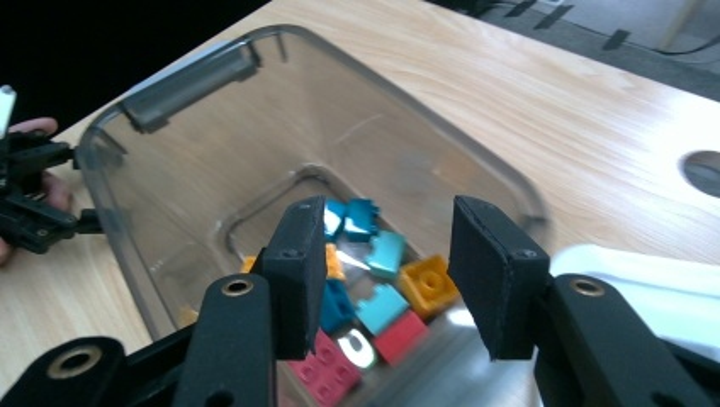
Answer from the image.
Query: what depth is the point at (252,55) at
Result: about 26.0 cm
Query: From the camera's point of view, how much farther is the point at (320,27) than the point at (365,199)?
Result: about 17.8 cm
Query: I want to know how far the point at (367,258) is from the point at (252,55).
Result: about 16.8 cm
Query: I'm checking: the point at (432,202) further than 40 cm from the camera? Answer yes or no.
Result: no
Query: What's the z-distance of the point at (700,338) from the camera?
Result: about 22.7 cm
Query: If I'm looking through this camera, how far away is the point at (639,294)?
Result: about 24.7 cm
